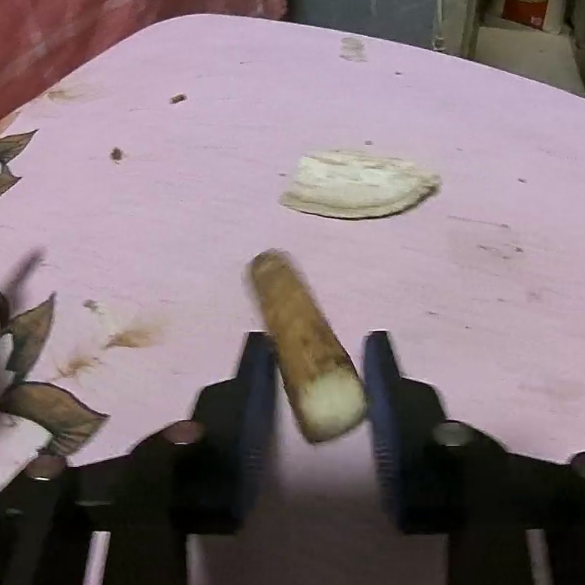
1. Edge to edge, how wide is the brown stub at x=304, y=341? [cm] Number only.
1.6
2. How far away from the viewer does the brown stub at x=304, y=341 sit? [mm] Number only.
116
